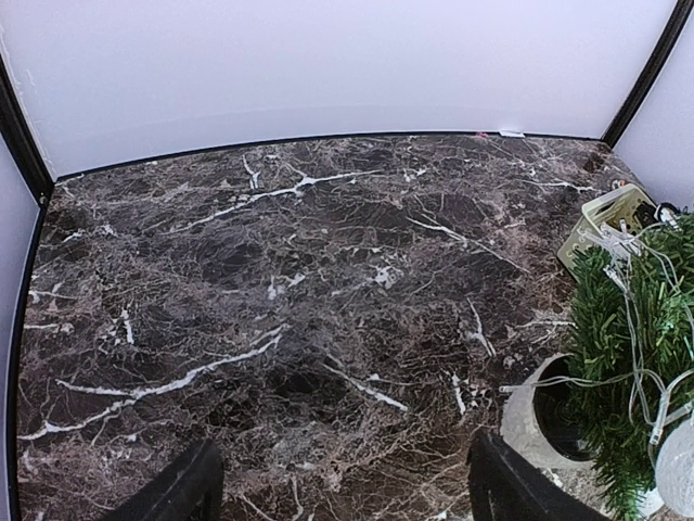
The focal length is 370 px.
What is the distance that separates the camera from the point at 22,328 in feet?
0.98

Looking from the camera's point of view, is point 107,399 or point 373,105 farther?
point 373,105

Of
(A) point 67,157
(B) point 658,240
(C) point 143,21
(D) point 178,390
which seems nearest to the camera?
(B) point 658,240

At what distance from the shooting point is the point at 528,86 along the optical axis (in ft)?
1.87

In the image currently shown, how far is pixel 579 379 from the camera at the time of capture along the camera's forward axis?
7.15 inches

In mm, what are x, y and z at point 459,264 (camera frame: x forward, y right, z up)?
(413, 140, -3)

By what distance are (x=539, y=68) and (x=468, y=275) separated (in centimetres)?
44.4

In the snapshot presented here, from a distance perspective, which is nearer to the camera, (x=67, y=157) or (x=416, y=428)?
(x=416, y=428)

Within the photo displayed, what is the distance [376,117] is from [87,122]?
43.0 cm

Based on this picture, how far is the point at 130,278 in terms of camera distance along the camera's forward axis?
0.35m

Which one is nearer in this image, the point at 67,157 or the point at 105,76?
the point at 105,76

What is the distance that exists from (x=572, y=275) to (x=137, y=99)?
61.8 centimetres

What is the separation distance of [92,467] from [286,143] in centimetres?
45.5

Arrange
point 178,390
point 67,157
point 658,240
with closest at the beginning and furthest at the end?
point 658,240, point 178,390, point 67,157

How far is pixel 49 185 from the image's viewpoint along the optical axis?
1.418 ft

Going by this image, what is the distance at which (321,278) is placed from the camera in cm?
37.8

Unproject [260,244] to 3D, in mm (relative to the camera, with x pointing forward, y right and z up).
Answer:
(393, -82, 18)

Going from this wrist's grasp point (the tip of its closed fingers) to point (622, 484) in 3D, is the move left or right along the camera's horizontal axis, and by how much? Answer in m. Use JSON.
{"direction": "right", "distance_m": 0.173}

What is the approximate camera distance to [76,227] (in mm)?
375

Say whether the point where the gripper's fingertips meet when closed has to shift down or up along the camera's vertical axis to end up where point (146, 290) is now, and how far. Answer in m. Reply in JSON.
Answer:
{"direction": "up", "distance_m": 0.025}

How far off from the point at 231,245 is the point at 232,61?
0.786ft

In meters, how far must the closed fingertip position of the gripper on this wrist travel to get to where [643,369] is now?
0.16

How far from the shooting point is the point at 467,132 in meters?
0.60

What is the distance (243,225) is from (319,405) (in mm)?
214

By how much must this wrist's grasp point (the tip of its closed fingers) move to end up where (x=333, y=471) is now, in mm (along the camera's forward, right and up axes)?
(176, -6, -115)

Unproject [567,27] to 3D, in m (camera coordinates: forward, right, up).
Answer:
(0.477, 0.405, 0.412)

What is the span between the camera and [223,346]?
321 mm
